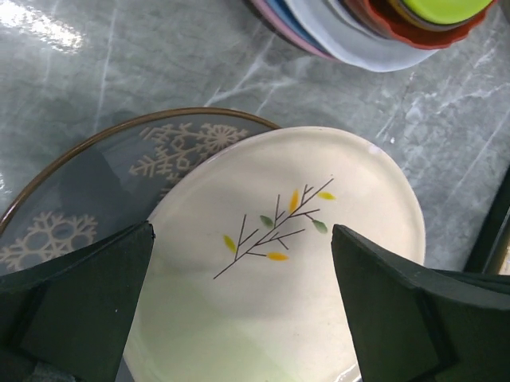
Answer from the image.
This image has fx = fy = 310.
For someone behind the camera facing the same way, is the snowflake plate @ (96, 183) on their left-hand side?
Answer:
Yes
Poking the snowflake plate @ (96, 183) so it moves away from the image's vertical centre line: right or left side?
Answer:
Right
